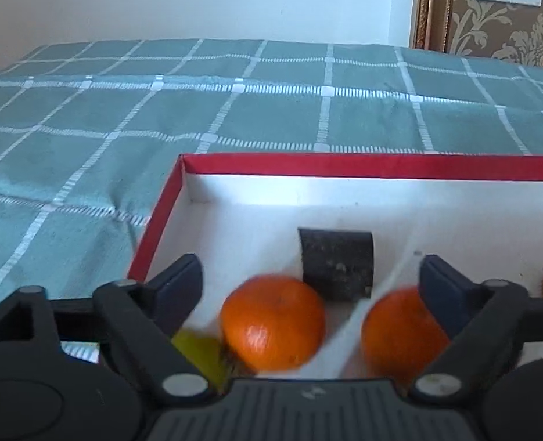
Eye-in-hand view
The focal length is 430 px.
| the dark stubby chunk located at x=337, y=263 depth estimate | 7 inches |
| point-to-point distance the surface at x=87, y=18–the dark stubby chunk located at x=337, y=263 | 29 inches |
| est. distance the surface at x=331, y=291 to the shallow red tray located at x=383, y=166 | 4 inches |
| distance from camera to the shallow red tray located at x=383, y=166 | 10 inches |
